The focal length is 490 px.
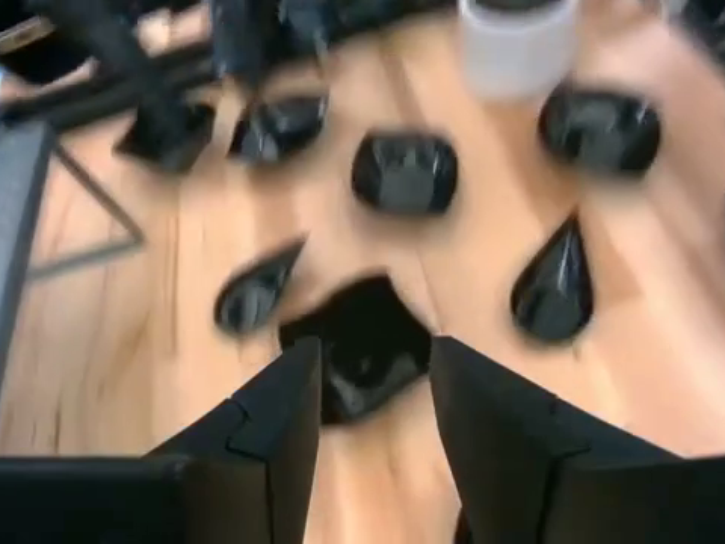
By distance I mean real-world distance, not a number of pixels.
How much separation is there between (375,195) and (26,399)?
0.324 m

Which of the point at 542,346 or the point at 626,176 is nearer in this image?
the point at 542,346

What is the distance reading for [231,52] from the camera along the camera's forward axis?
19.42 inches

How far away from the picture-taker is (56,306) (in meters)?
0.419

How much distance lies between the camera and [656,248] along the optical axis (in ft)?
1.118

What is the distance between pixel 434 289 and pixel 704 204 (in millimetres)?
195

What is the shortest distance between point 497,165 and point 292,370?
0.355 m

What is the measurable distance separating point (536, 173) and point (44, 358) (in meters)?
0.430

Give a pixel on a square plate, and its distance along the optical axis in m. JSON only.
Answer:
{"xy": [361, 327], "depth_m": 0.321}

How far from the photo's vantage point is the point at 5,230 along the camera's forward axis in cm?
27.6

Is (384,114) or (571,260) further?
(384,114)

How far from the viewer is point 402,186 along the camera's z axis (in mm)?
377

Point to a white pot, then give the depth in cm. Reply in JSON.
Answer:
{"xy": [511, 37], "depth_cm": 38.7}

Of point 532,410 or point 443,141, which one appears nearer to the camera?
point 532,410

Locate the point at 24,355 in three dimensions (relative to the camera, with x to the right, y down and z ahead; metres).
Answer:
(-0.288, 0.072, 0.397)

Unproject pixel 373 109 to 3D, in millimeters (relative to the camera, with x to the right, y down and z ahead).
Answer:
(10, -153, 465)

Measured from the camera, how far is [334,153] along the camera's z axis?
0.446m

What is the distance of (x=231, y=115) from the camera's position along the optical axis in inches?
19.76

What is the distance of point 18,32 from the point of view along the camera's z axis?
8.42 inches
